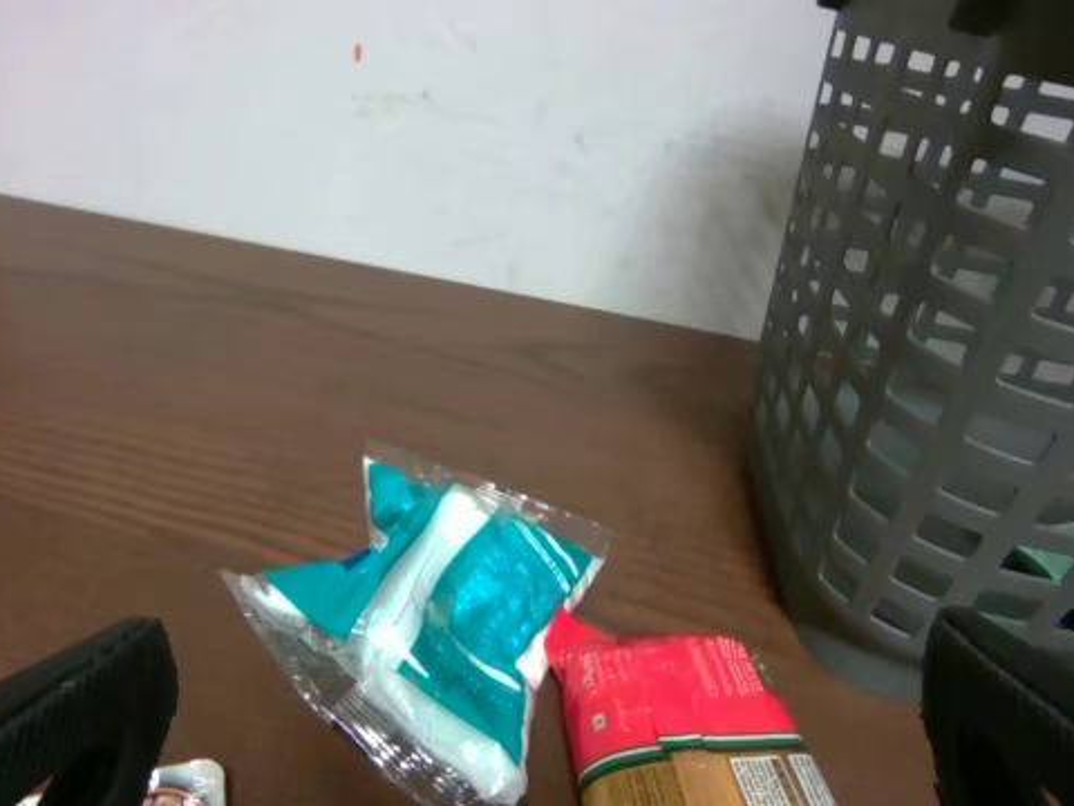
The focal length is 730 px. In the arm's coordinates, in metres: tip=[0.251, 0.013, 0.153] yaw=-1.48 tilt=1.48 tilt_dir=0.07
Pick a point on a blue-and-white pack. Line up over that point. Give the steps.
Blue-and-white pack: pixel (401, 628)
Going straight down, the gripper lands: below the picture
Offset right in the picture ~ -0.019 m
Offset up in the picture ~ 0.094 m
Picture right, in the arm's axes = (cos(yaw), sin(yaw)) = (cos(-1.48), sin(-1.48)) = (0.091, -0.996)
Picture up, in the arm's axes = (-sin(yaw), cos(yaw)) = (0.996, 0.091)
Move = offset right * picture right + offset up * picture up = -0.019 * (0.091, -0.996) + 0.094 * (0.996, 0.091) = (0.092, 0.027) m
Goal = tip + move = (0.251, 0.013) + (0.092, 0.027) = (0.343, 0.040) m
Length of the move = sqrt(0.092**2 + 0.027**2) = 0.096 m
Lined up before moving (within 0.02 m)? 0.096 >= 0.02, so no
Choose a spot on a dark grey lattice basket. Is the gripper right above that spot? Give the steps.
Dark grey lattice basket: pixel (992, 413)
Going straight down, the gripper lands: below the picture
Offset right in the picture ~ 0.152 m
Offset up in the picture ~ 0.126 m
Picture right, in the arm's axes = (cos(yaw), sin(yaw)) = (cos(-1.48), sin(-1.48)) = (0.091, -0.996)
Picture up, in the arm's axes = (-sin(yaw), cos(yaw)) = (0.996, 0.091)
Move = offset right * picture right + offset up * picture up = 0.152 * (0.091, -0.996) + 0.126 * (0.996, 0.091) = (0.139, -0.140) m
Goal = tip + move = (0.251, 0.013) + (0.139, -0.140) = (0.390, -0.127) m
Length of the move = sqrt(0.139**2 + (-0.140)**2) = 0.197 m
Lined up (within 0.02 m)? 0.197 >= 0.02, so no
